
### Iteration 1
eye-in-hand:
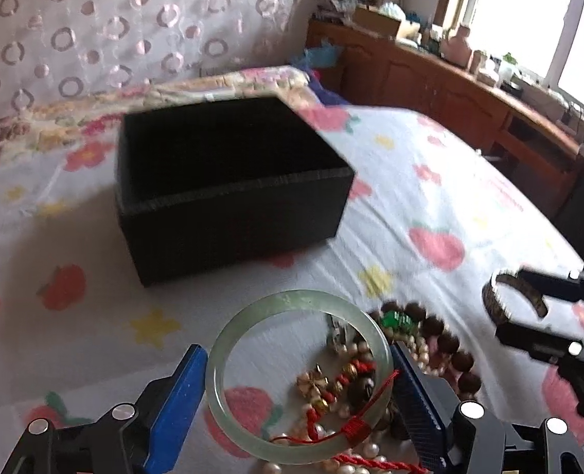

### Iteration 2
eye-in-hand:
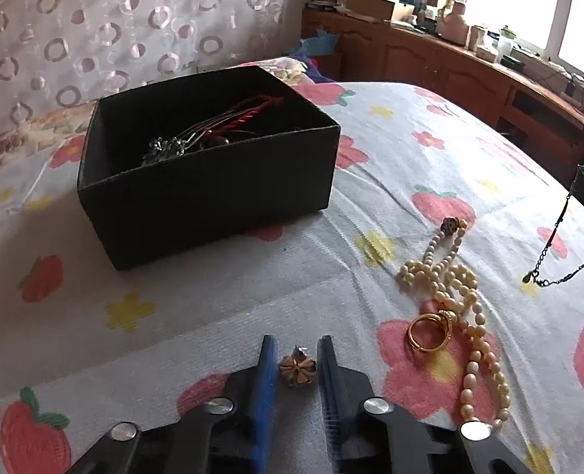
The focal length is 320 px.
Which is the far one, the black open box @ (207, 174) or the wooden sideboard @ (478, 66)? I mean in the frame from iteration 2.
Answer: wooden sideboard
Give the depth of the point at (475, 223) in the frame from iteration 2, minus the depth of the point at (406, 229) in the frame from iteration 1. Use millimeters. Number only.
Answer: -40
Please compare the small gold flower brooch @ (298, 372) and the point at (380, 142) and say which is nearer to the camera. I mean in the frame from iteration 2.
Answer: small gold flower brooch @ (298, 372)
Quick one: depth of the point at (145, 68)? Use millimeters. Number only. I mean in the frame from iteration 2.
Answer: 1583
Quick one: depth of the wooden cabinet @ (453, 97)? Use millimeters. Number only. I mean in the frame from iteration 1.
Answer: 1196
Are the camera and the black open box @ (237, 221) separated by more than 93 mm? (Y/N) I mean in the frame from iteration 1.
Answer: Y.
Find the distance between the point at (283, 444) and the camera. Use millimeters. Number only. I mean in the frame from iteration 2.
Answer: 99
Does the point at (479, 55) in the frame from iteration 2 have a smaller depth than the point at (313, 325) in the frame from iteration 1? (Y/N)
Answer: N.
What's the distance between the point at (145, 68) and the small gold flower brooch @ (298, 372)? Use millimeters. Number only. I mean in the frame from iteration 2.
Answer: 2036
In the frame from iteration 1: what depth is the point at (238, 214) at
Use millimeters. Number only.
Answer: 157
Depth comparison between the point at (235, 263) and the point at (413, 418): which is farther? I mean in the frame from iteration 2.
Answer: point at (235, 263)
